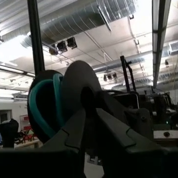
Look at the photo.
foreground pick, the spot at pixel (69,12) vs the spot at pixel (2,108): the spot at pixel (69,12)
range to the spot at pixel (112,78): 5.48 metres
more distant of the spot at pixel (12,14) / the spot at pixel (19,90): the spot at pixel (19,90)
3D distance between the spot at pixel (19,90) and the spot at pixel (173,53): 5.04 metres
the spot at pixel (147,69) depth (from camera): 5.21 metres
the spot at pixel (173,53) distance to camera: 4.84 metres
